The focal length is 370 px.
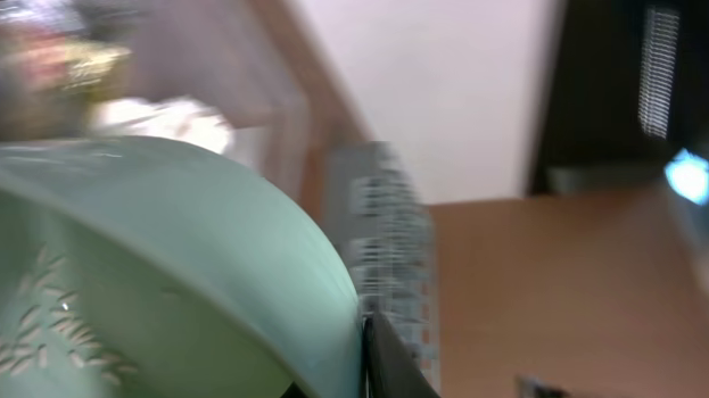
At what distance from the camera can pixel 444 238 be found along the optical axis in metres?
1.198

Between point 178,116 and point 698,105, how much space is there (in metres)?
0.991

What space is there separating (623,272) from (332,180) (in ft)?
2.962

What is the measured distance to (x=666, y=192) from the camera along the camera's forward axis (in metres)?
1.026

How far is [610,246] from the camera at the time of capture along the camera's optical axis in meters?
1.026

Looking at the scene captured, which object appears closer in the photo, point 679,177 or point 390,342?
point 390,342

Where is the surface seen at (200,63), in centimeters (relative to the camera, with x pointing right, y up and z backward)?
(-14.3, 12.6, -34.4)

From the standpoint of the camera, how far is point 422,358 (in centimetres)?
83.3

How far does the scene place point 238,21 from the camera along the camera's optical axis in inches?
16.15

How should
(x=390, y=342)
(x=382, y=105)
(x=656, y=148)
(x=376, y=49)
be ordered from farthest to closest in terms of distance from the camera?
(x=656, y=148) > (x=382, y=105) > (x=376, y=49) > (x=390, y=342)

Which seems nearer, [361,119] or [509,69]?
[509,69]

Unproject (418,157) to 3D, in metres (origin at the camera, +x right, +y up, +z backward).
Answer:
(0.167, 0.109, -0.967)

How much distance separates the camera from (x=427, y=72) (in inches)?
26.53

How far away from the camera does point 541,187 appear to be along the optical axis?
110.3 cm

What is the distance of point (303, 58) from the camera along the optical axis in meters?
0.562

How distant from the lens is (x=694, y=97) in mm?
737

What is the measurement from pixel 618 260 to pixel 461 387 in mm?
562

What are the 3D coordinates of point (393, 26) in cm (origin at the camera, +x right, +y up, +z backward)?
(6.1, 27.2, -58.1)

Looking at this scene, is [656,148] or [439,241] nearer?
[656,148]

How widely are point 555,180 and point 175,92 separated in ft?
3.451

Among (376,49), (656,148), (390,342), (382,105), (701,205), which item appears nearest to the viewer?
(390,342)

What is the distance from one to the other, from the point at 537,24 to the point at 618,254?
0.762m

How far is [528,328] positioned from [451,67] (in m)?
0.767
